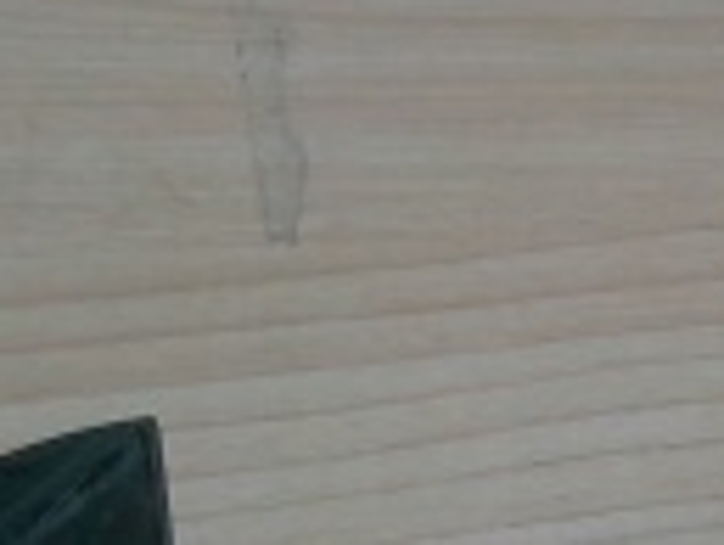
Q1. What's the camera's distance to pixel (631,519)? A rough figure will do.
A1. ~0.16 meters

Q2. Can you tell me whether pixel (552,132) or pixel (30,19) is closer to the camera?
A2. Pixel (552,132)

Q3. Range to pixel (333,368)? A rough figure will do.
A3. ~0.19 meters

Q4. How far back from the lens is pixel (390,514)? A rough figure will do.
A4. ~0.16 meters

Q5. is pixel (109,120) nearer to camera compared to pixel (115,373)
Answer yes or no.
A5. No

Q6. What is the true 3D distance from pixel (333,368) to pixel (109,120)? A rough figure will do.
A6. ~0.08 meters

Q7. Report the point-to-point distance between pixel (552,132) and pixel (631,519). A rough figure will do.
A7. ~0.10 meters

